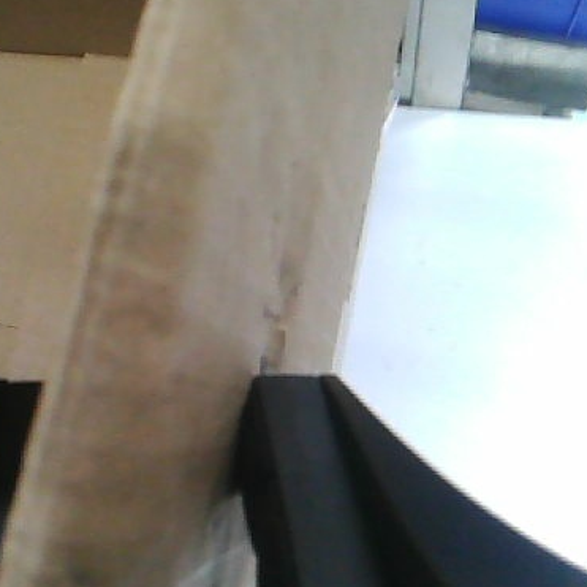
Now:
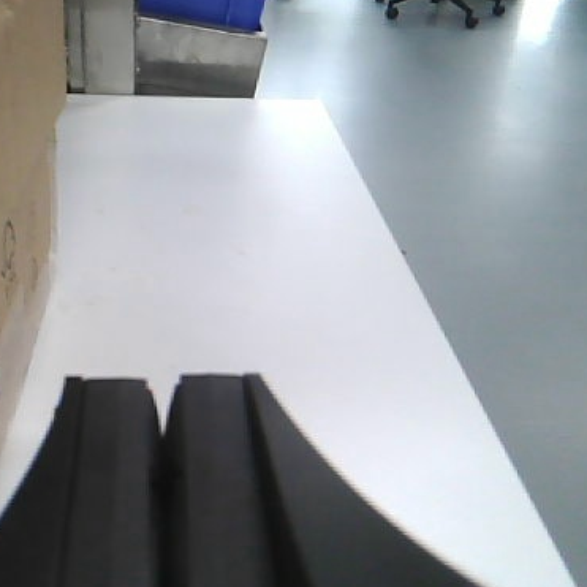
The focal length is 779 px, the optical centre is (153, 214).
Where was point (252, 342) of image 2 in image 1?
[545, 428]
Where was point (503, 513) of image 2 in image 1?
out of view
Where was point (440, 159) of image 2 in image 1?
out of view
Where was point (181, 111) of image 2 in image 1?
[506, 136]
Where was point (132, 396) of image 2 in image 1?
on the gripper
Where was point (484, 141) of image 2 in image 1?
out of view
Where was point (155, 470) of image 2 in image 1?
on the gripper
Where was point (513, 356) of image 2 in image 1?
out of view
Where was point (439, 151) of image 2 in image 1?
out of view
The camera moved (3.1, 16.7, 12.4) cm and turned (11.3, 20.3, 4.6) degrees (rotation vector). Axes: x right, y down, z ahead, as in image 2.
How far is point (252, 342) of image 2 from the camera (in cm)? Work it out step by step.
Match in image 1: (545, 428)
Lens distortion: small
Without the rotation = (545, 428) rotated by (-11.3, -20.3, -4.6) degrees = (276, 550)
Shift in y = 550 - 342 = 208 px
Pixels from centre = 550 - 214 = 336 px
Depth = (focal length * move down - pixels from centre * move ahead) / shift = (779 * 16.7 - 336 * 12.4) / 208 = (13009.3 - 4166.4) / 208 = 8842.9 / 208 = 42.5 cm
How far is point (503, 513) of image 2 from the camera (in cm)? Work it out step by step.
Match in image 1: out of view, so can't triangulate
Depth ≈ 32.6 cm
